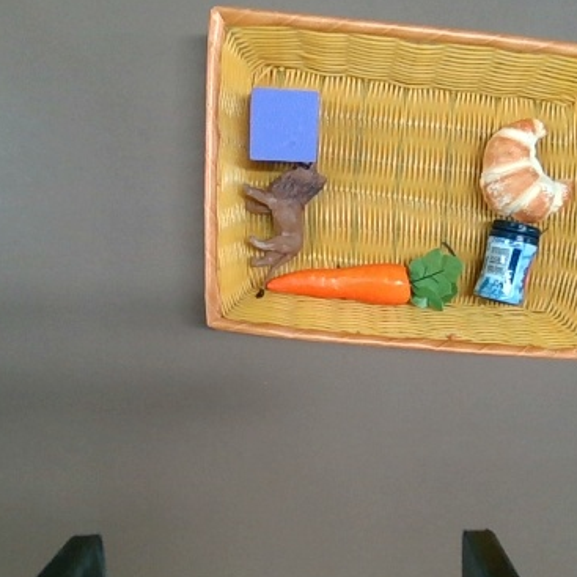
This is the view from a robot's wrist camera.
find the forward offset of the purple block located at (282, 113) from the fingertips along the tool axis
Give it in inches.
It's 15.6 inches.
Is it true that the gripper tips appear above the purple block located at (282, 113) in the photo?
No.
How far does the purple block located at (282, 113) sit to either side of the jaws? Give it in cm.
That's 2.4 centimeters left.
